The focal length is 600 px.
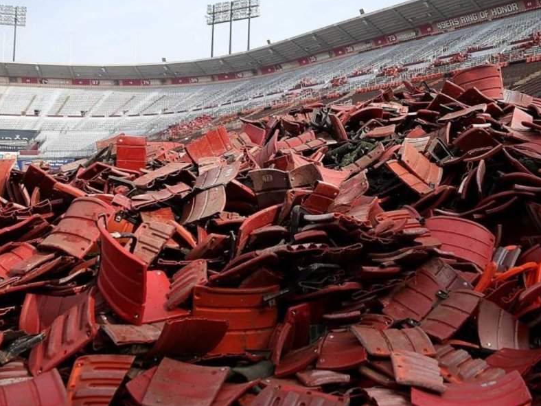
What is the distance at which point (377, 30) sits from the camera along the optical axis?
4306 cm

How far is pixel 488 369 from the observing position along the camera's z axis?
458cm

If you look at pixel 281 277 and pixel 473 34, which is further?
pixel 473 34

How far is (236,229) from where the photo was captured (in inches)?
277

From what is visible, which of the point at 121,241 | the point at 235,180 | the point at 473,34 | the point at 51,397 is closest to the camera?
the point at 51,397

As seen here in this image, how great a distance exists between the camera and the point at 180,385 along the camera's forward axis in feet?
15.0

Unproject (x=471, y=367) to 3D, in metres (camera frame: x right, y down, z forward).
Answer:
(1.56, 1.28, 4.64)

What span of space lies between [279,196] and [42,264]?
2711 mm

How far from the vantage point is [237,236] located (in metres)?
6.16

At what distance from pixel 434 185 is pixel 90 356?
4479 mm

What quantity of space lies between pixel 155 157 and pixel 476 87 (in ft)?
19.6

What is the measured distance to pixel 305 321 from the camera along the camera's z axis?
5.16 m

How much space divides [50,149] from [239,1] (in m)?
29.4

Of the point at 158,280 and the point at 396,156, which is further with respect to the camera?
the point at 396,156

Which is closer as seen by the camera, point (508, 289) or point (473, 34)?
point (508, 289)

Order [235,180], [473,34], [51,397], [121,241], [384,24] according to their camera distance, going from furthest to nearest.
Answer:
[384,24] → [473,34] → [235,180] → [121,241] → [51,397]

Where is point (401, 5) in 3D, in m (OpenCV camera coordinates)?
(9.03, -13.55, 40.24)

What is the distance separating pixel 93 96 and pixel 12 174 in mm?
48364

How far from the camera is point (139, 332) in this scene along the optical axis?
4942 millimetres

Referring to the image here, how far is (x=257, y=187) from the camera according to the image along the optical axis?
7.55 metres

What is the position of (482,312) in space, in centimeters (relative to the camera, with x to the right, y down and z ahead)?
(183, 94, 512)

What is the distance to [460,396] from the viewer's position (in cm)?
420

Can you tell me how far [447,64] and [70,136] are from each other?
29.7 metres
